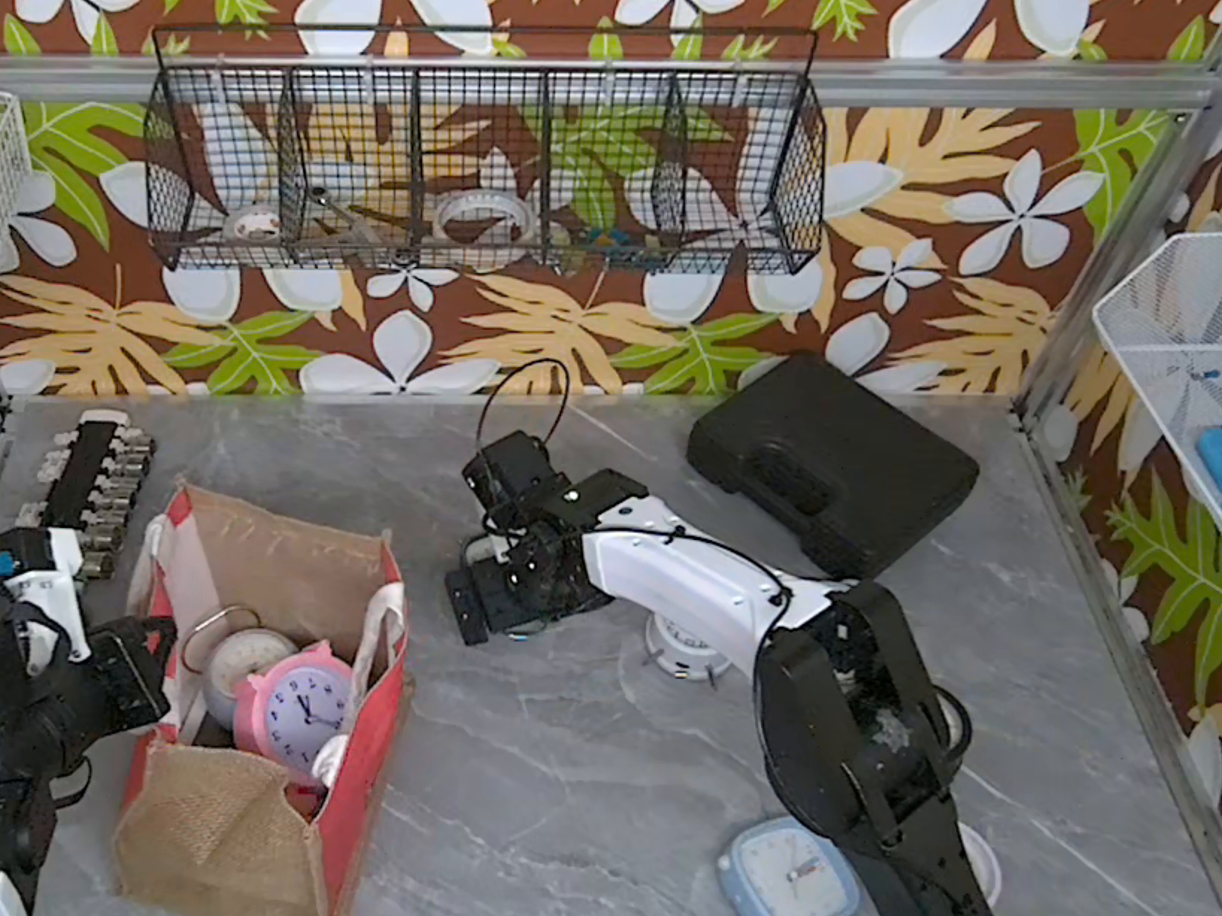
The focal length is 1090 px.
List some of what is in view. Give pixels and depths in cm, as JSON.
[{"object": "pink twin-bell alarm clock", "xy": [282, 712], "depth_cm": 84.6}, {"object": "red burlap canvas bag", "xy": [206, 827], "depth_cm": 76.0}, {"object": "black wire basket", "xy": [293, 151], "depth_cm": 98.0}, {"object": "black socket set holder", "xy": [88, 484], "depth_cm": 113.5}, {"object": "black plastic tool case", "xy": [882, 464], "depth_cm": 111.7}]
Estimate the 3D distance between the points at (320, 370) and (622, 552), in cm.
59.9
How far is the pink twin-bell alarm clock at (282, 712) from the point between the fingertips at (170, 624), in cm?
11.6
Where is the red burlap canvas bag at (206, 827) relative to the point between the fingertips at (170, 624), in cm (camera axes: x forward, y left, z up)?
-3.4, -3.4, -13.8
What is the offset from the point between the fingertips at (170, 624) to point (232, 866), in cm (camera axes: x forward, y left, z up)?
-5.8, -5.6, -15.7
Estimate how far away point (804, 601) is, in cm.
64.6
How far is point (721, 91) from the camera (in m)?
0.94
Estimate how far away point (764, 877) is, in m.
0.86
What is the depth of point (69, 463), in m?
1.15
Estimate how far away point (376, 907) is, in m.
0.88
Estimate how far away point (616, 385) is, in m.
1.25
